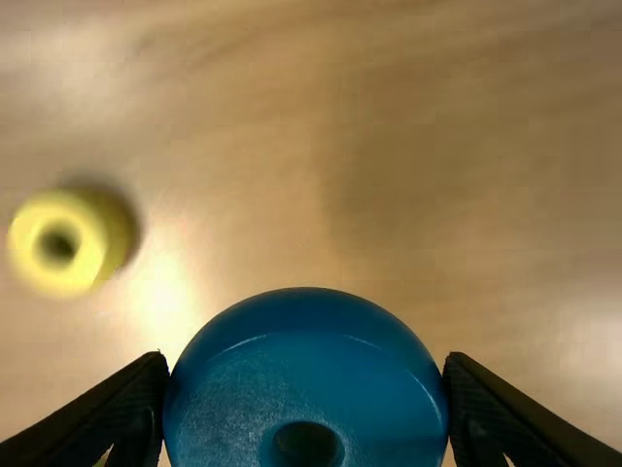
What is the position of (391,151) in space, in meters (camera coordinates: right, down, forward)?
(0.040, -0.039, 0.174)

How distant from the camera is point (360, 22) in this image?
0.531 ft

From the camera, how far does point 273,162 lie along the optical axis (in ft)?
0.577

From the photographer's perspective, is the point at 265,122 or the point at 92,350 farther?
the point at 92,350

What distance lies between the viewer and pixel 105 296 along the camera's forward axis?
0.192 metres

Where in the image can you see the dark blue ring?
(305, 375)

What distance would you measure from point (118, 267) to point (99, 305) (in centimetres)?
2.9

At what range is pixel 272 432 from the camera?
0.080 m

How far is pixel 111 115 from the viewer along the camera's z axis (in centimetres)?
17.2

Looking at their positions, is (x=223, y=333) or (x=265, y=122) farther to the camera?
(x=265, y=122)

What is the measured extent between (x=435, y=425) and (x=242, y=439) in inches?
1.64

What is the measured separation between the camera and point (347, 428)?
80 millimetres

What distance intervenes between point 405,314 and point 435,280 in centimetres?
2.3

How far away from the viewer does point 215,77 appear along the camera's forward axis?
168 millimetres

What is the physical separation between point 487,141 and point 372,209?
0.061 m

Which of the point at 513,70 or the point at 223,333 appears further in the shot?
the point at 513,70

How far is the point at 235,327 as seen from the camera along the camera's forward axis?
0.078 m

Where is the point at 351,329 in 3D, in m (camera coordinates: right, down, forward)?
(0.009, 0.019, 0.077)
